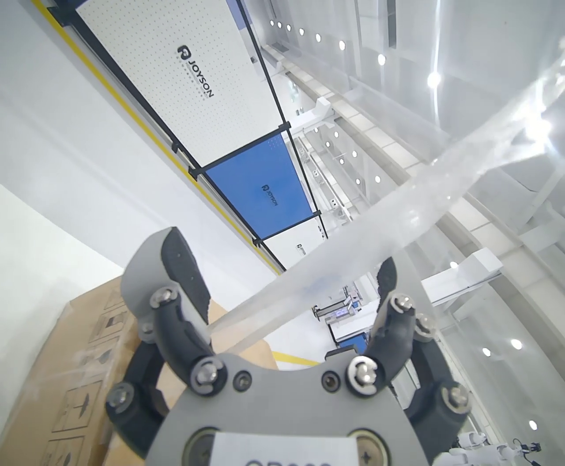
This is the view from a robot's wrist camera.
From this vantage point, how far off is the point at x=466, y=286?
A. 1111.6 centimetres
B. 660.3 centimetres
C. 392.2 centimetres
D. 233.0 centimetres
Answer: B
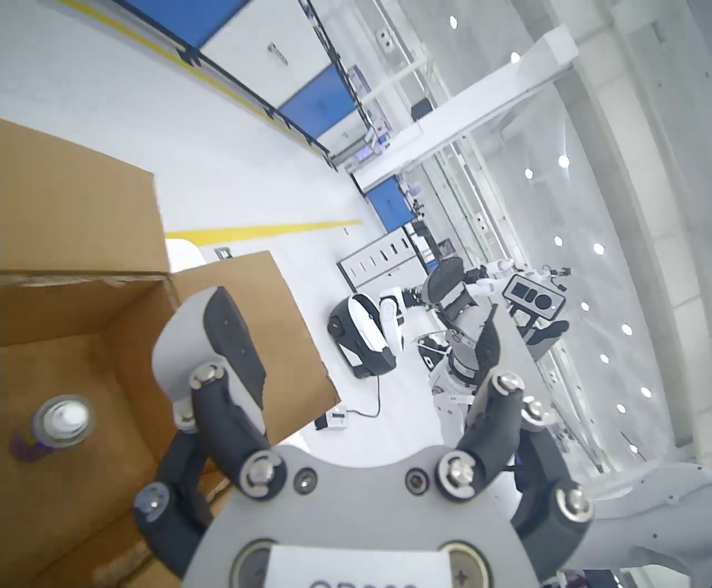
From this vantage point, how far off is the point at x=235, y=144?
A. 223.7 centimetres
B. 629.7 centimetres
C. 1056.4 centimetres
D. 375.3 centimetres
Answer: A
